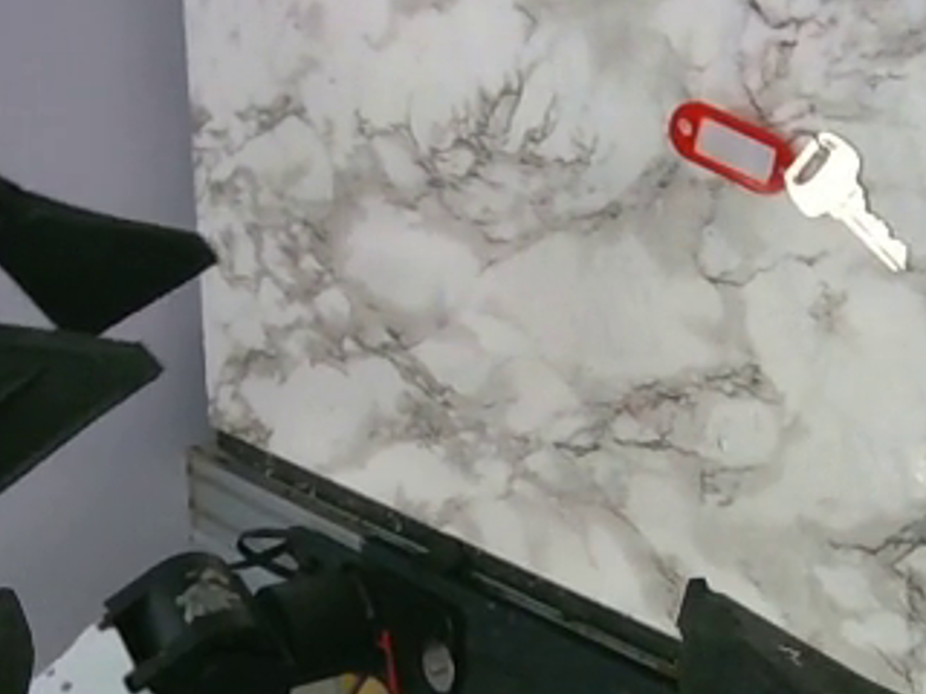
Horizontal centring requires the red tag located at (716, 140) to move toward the left.
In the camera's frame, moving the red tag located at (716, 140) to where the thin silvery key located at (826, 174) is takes 0.028 metres right, 0.019 metres down and 0.028 metres back.
